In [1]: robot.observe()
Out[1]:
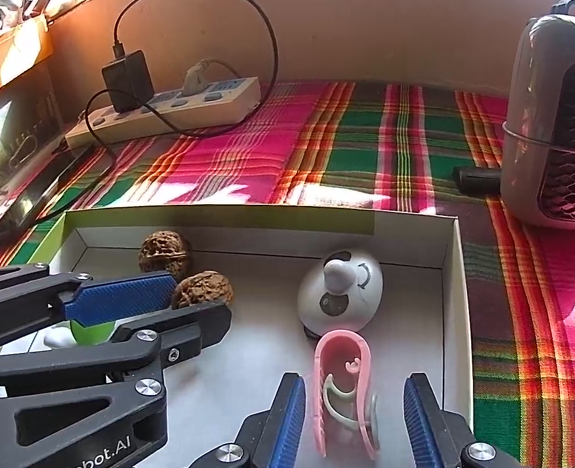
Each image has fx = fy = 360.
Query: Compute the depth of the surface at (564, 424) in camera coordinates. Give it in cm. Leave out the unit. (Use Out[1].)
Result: 9.9
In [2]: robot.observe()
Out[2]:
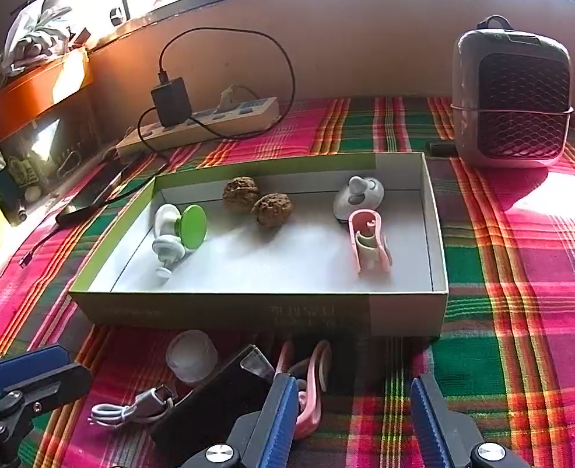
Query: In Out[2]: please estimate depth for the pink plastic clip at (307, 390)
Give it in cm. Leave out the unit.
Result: 14.6
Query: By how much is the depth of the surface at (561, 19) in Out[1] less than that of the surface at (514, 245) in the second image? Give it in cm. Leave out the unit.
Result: 9.5
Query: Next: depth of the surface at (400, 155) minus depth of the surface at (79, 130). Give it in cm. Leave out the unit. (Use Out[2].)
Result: -32.3
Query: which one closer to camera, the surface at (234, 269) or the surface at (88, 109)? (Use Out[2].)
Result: surface at (234, 269)
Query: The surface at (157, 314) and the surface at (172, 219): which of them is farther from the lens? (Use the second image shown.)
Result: surface at (172, 219)
